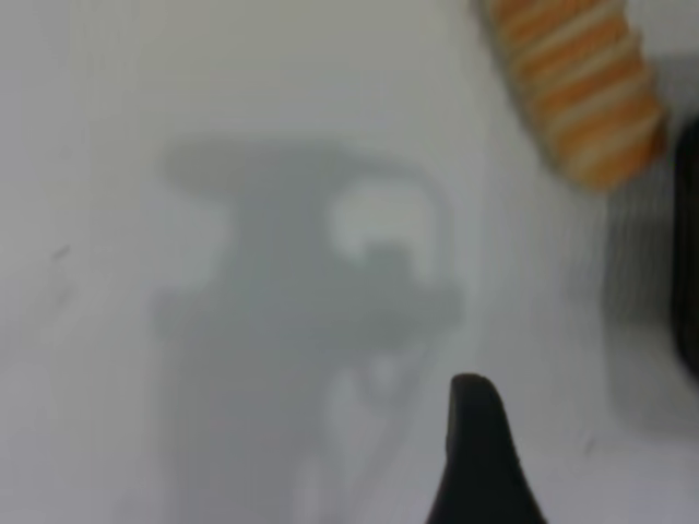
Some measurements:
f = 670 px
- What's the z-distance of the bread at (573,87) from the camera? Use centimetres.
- I'd estimate 31.1 centimetres.
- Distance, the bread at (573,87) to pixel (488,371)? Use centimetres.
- Close to 14.9 centimetres.
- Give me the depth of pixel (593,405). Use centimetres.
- Approximately 36.3 centimetres.
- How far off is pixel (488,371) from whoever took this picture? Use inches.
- Roughly 14.0 inches from the viewpoint.
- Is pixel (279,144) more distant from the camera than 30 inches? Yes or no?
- no
